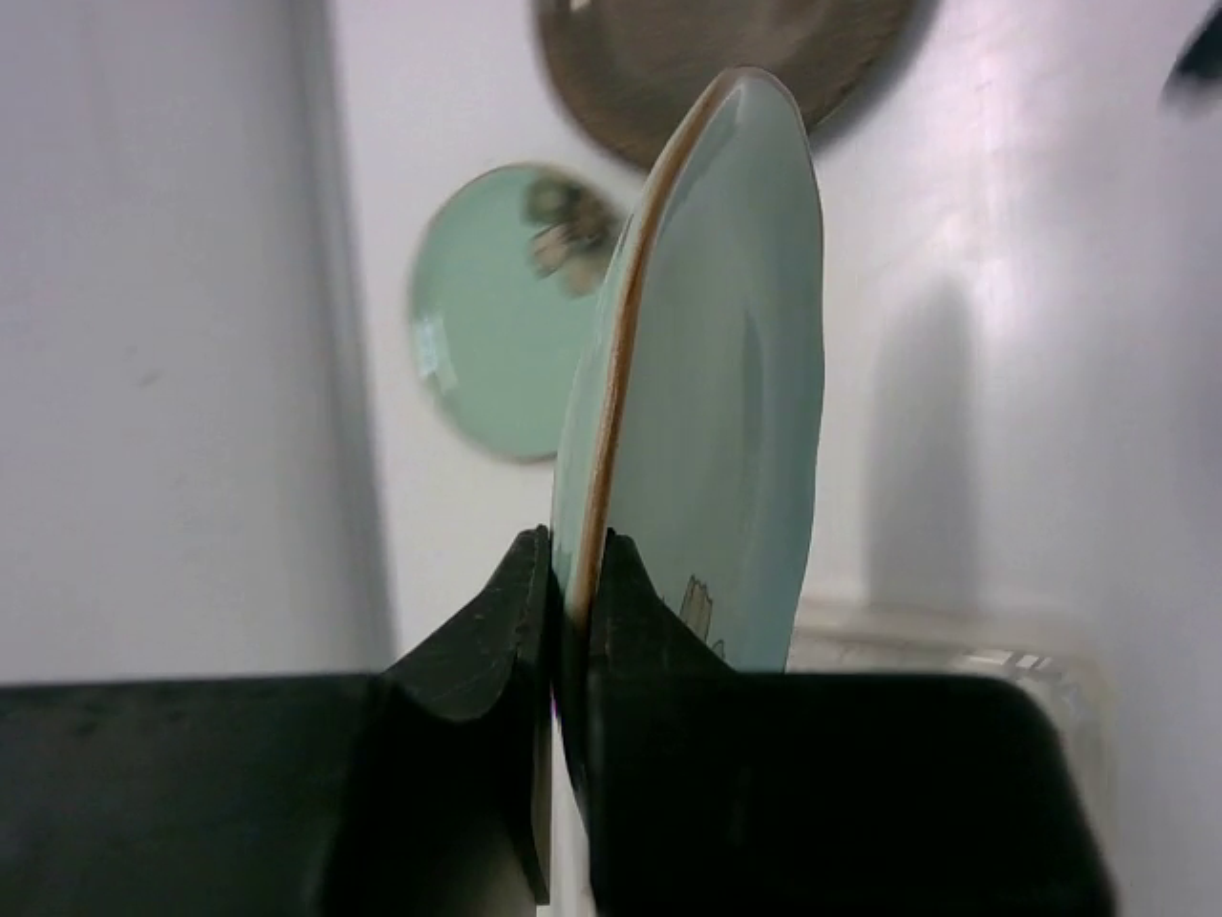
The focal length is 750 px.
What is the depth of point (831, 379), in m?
0.428
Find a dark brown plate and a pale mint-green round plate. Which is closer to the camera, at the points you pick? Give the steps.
Dark brown plate: at (631, 62), depth ≈ 46.1 cm
Pale mint-green round plate: at (516, 253), depth ≈ 52.9 cm
Compare the depths: 46.1 < 52.9
Answer: dark brown plate
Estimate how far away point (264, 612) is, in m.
0.608
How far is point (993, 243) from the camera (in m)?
0.380
